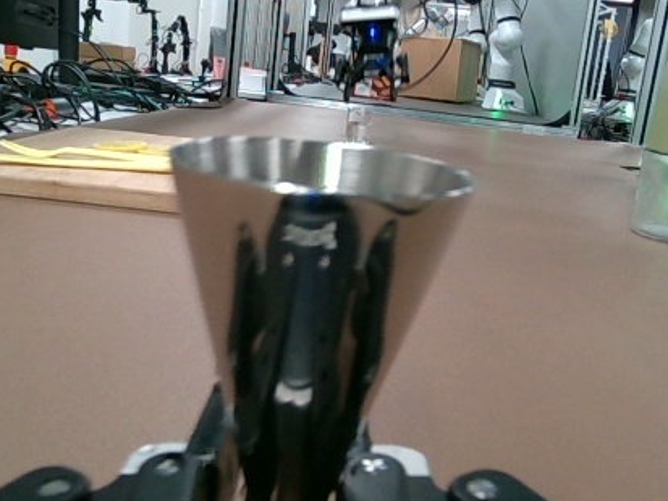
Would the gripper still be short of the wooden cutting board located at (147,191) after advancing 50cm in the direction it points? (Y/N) N
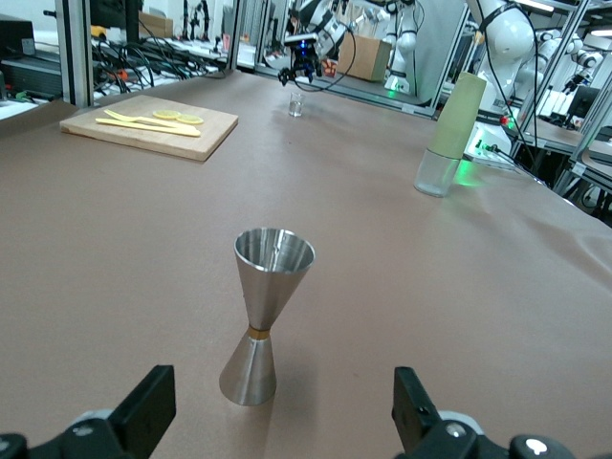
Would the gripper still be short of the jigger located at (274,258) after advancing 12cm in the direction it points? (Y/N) N
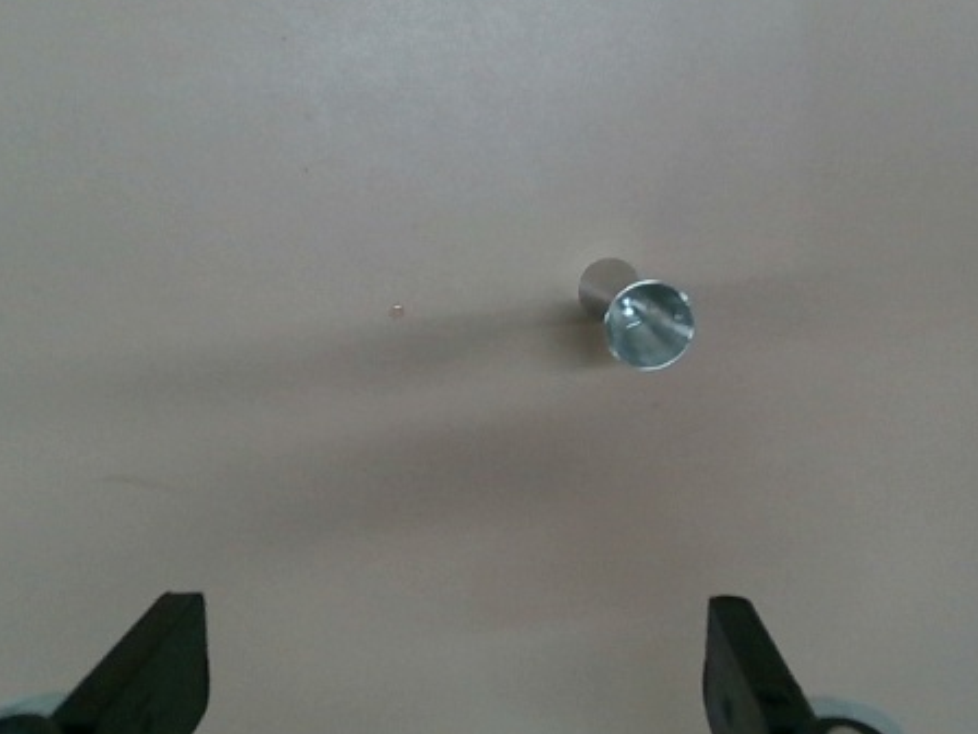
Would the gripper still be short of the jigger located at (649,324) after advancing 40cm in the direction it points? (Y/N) N
